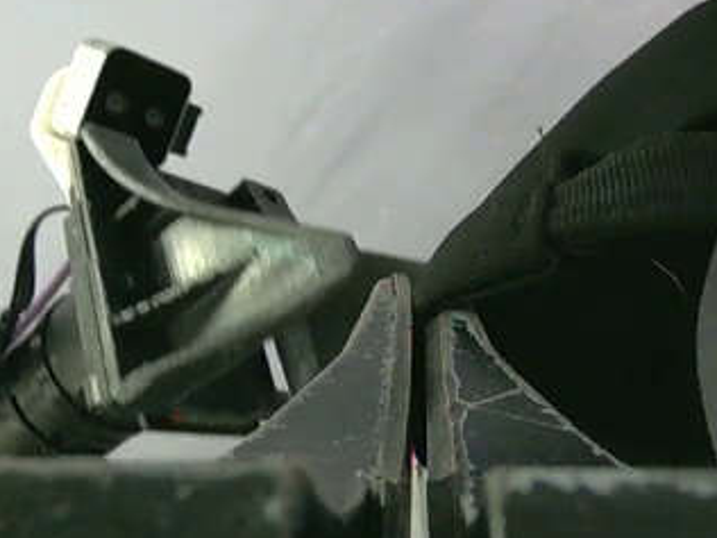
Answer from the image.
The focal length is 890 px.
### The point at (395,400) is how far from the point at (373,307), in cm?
about 3.5 cm

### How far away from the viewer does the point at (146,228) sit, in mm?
about 294 mm

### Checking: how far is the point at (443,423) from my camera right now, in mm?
about 88 mm

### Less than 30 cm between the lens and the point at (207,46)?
no

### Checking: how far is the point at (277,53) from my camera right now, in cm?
about 62.1 cm

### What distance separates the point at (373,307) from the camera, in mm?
about 128 mm

